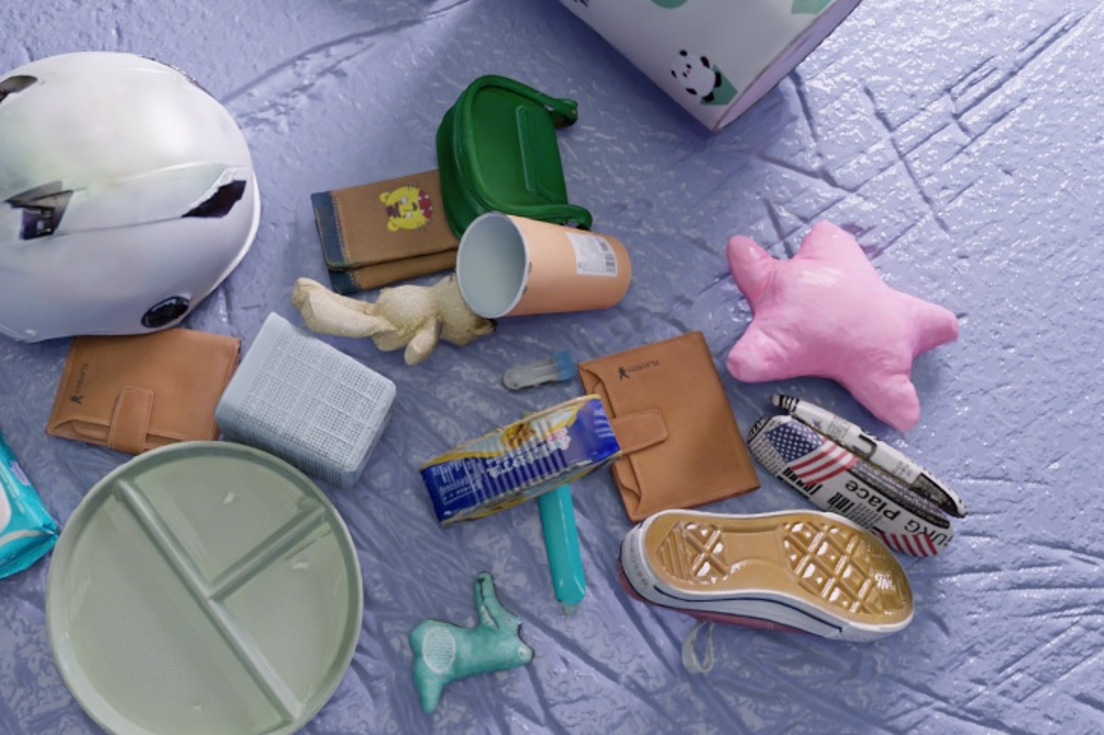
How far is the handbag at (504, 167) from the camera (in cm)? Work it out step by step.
Edges: (476, 78), (589, 228)
Real size ~ 14.9 cm
Size in the image = sqrt((589 - 476)**2 + (228 - 78)**2) = 188 px
Focal length ~ 1390 px
Depth = focal length * real size / size in the image = 1390 * 14.9 / 188 = 110.2 cm
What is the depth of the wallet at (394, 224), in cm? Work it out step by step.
Edges: (320, 247), (447, 216)
Real size ~ 10.5 cm
Size in the image = sqrt((447 - 320)**2 + (247 - 216)**2) = 131 px
Depth = focal length * real size / size in the image = 1390 * 10.5 / 131 = 111.4 cm
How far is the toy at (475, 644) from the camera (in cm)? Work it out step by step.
Edges: (414, 676), (520, 622)
Real size ~ 8.7 cm
Size in the image = sqrt((520 - 414)**2 + (676 - 622)**2) = 119 px
Depth = focal length * real size / size in the image = 1390 * 8.7 / 119 = 101.6 cm
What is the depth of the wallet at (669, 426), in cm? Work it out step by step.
Edges: (640, 345), (694, 508)
Real size ~ 13.1 cm
Size in the image = sqrt((694 - 640)**2 + (508 - 345)**2) = 172 px
Depth = focal length * real size / size in the image = 1390 * 13.1 / 172 = 105.9 cm
